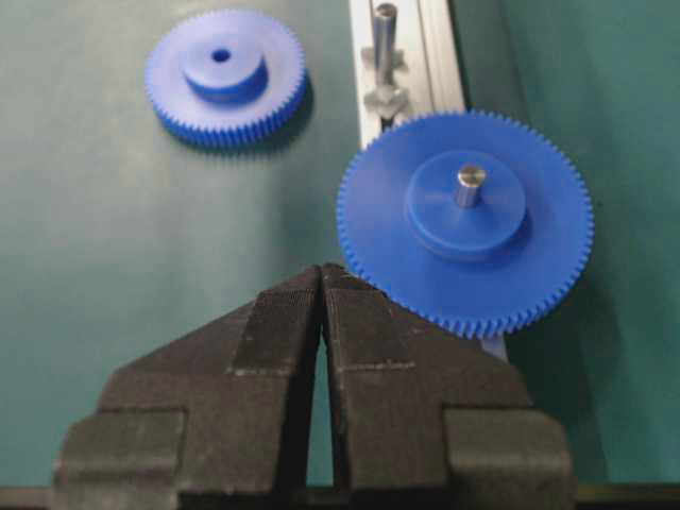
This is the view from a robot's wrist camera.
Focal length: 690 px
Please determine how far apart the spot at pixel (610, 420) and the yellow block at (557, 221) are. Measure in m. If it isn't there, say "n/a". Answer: n/a
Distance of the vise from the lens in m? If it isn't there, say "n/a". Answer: n/a
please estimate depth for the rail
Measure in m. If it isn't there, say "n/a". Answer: 0.409 meters
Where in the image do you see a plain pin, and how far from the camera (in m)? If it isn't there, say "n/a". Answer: (384, 33), 0.356 meters
